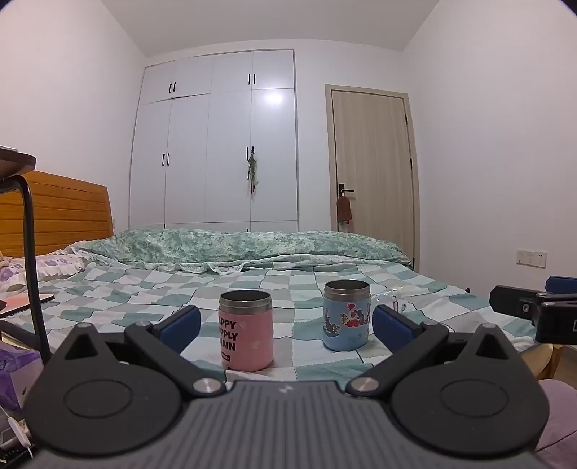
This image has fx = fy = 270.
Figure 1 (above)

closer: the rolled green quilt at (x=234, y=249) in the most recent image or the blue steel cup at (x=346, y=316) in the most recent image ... The blue steel cup.
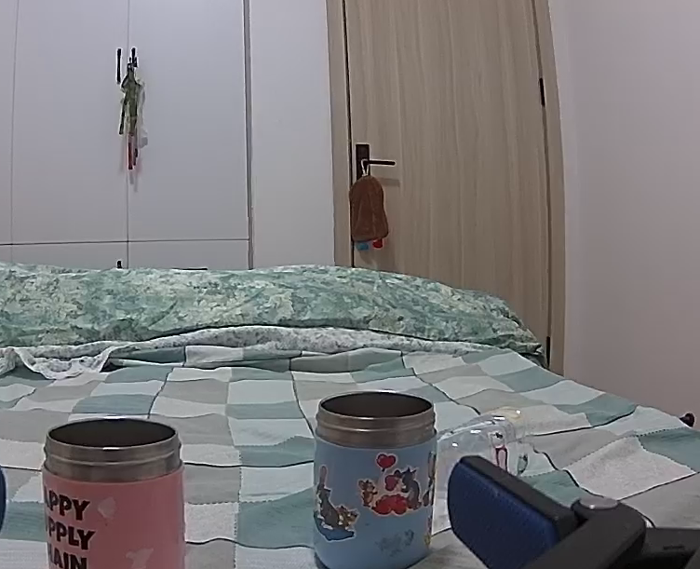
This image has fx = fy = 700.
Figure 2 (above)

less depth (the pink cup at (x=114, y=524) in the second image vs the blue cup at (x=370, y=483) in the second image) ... The pink cup.
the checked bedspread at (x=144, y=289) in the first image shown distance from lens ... 82 cm.
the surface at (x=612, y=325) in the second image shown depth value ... 240 cm.
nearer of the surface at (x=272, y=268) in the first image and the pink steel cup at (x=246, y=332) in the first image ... The pink steel cup at (x=246, y=332) in the first image.
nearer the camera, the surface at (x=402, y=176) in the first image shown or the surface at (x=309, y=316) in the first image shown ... The surface at (x=309, y=316) in the first image shown.
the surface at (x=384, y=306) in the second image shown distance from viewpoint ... 130 cm.
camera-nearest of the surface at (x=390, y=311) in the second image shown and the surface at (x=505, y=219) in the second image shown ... The surface at (x=390, y=311) in the second image shown.
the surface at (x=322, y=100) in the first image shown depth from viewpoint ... 238 cm.
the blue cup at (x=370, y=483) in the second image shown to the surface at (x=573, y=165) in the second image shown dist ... 245 cm.
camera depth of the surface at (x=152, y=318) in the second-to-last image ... 53 cm.
